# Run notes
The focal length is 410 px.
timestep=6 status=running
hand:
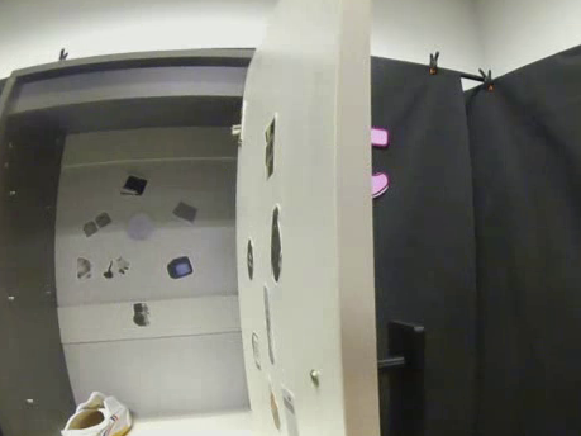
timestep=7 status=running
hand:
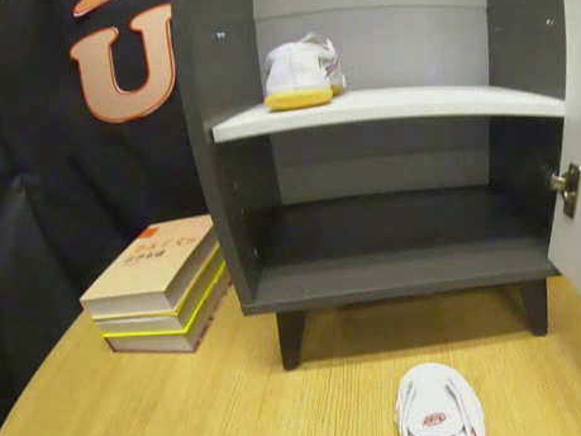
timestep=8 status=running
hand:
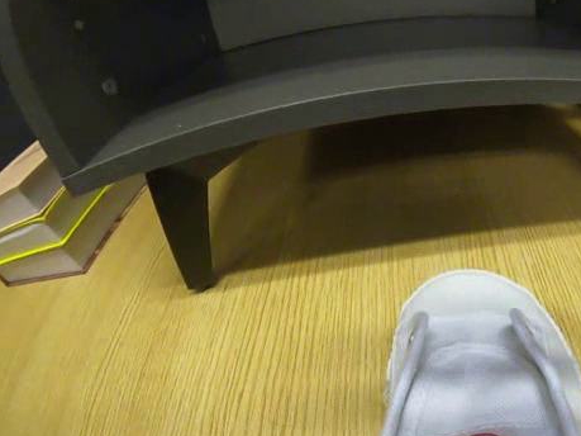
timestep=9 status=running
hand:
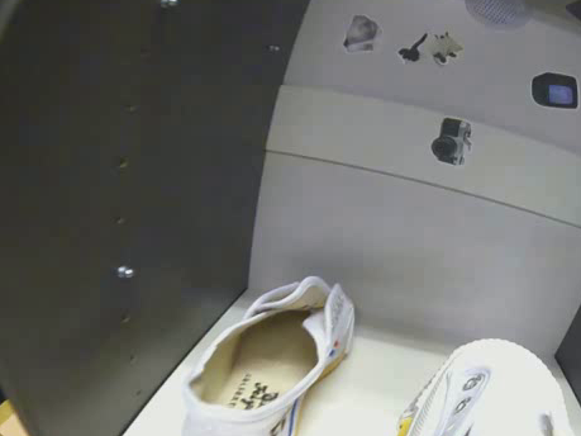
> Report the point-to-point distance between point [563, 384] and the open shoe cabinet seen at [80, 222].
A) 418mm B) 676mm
A
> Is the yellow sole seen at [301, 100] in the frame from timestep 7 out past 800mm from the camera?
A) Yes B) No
B
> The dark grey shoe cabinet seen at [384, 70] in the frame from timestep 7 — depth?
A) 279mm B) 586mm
B
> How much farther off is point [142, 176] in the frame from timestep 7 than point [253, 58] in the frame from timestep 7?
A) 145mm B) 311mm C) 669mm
B
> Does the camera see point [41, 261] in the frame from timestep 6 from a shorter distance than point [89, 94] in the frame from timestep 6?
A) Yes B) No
B
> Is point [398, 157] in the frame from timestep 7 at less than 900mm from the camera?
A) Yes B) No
A
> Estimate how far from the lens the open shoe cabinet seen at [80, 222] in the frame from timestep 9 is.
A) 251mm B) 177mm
B
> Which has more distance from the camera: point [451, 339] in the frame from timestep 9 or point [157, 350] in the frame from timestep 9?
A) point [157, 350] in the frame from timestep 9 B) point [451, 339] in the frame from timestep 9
B
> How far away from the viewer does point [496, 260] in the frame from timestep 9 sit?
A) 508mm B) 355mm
B
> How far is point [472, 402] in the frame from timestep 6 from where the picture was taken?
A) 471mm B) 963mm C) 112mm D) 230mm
B
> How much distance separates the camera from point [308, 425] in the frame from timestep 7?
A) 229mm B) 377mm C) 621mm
B
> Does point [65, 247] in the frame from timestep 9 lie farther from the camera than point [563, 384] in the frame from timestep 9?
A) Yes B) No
B
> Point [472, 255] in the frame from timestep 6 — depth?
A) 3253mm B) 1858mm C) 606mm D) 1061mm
D
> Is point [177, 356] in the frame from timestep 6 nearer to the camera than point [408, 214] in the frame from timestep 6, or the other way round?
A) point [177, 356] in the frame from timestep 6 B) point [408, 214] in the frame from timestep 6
A
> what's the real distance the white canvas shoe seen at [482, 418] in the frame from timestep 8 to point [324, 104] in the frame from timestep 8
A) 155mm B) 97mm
A
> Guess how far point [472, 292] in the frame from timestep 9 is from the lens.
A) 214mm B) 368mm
B
